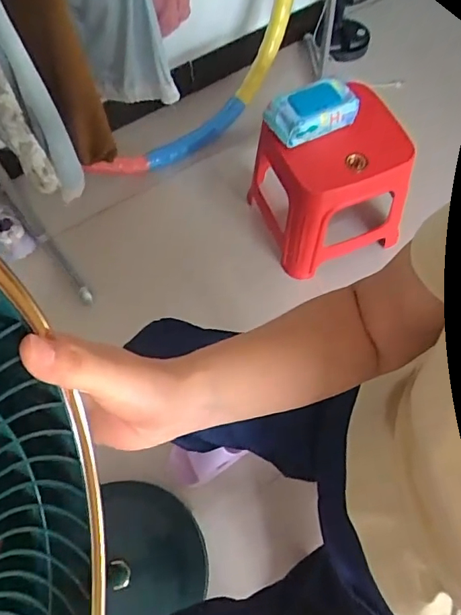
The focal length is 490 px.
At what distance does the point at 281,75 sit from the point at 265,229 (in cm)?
48.8

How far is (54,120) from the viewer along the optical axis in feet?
2.611

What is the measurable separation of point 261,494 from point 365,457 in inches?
22.56

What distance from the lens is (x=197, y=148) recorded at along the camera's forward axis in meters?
1.324

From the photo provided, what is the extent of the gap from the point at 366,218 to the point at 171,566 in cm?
91.3

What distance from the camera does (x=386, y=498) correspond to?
43.0cm

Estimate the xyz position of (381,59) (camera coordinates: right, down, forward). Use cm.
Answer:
(48.9, -80.2, 157.5)

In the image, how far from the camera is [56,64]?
0.859 metres

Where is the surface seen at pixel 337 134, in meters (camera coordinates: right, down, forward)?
(0.218, -0.350, 0.988)

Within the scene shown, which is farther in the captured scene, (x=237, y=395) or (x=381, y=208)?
(x=381, y=208)

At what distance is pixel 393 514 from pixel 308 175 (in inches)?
27.58

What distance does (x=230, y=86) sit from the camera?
5.000 feet

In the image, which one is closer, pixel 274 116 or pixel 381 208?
pixel 274 116

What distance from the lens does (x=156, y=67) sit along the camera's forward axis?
851 mm

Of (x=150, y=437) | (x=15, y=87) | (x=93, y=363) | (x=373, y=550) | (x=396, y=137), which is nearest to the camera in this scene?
(x=93, y=363)

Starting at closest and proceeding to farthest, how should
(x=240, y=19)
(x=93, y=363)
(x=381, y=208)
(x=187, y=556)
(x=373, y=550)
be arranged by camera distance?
(x=93, y=363) → (x=373, y=550) → (x=187, y=556) → (x=381, y=208) → (x=240, y=19)

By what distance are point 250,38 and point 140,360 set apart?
1399 millimetres

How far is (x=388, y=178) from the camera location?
3.150ft

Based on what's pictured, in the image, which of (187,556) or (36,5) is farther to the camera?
(187,556)

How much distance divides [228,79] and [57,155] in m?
0.826

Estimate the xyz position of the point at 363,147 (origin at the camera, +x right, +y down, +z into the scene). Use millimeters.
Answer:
(264, -317, 963)

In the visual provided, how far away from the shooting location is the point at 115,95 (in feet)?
3.154

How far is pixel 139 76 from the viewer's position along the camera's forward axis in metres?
0.865
